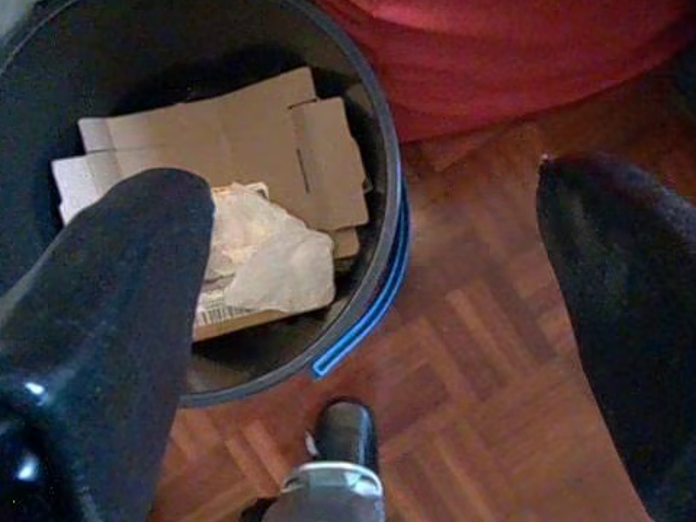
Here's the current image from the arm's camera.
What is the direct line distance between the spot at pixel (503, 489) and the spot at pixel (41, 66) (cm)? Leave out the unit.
59.0
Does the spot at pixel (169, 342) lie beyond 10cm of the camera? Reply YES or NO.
NO.
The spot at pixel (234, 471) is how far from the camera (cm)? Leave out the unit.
66.2
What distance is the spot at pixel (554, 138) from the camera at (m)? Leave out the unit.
0.650
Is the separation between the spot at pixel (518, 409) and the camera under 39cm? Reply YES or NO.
NO.
